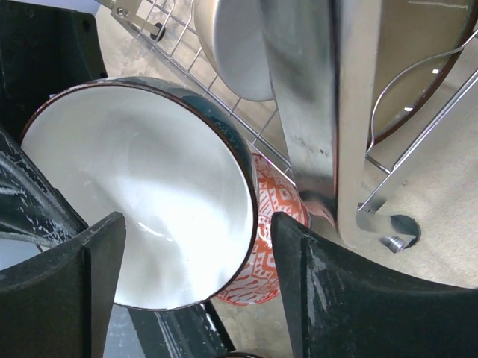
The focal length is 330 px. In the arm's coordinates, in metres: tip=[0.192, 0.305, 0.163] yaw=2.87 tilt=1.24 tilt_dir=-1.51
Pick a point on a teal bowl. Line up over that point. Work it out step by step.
Teal bowl: at (140, 186)
Spot straight below the gripper: (206, 218)
Offset right in the image ≈ -0.027 m
Offset up in the image ≈ 0.017 m
Image right, in the arm's axes = (cos(yaw), sin(yaw)) = (cos(2.87), sin(2.87)) = (-0.963, 0.268)
Image up, in the arm's axes = (-sin(yaw), cos(yaw)) = (-0.268, -0.963)
Move = offset right × image right + offset up × image up = -0.027 × (-0.963, 0.268) + 0.017 × (-0.268, -0.963) = (0.021, -0.024) m
New position = tip + move = (0.192, 0.305) + (0.021, -0.024) = (0.213, 0.281) m
Distance to move = √(0.021² + (-0.024)²) = 0.032 m
Already lined up (within 0.02 m)? 0.032 ≥ 0.02, so no
